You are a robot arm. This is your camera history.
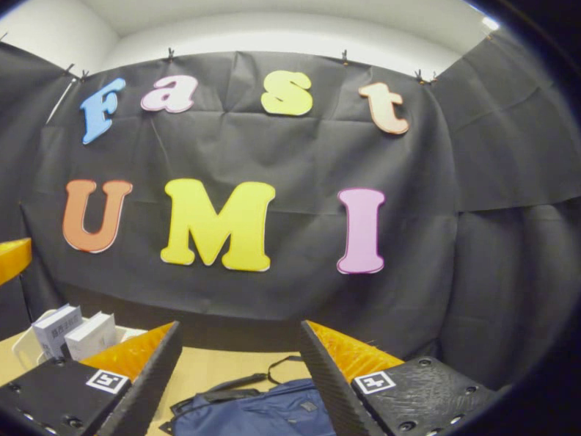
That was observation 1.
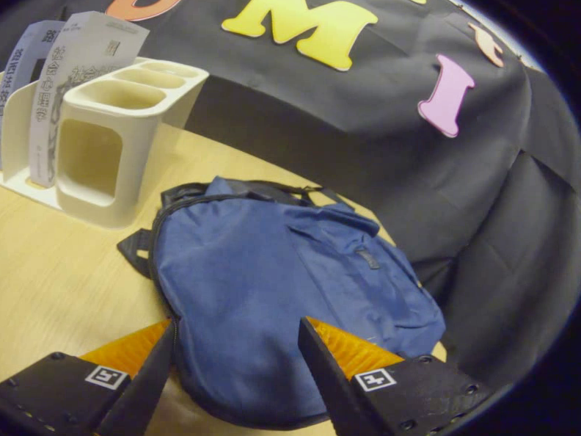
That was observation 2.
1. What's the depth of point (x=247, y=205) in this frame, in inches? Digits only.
10.6
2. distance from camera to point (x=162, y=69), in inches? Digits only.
11.6
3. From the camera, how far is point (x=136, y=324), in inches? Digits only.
5.5
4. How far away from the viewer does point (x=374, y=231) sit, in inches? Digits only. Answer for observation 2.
17.1
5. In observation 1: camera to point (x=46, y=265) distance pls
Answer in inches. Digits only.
22.6
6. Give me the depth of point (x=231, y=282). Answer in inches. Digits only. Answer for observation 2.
7.2
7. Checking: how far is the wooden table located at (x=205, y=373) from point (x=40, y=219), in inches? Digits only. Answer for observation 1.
37.7
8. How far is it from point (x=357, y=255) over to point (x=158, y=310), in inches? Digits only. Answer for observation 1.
26.1
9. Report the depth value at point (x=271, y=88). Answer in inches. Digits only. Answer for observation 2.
21.3
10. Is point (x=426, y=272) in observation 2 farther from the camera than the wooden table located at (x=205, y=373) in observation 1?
Yes
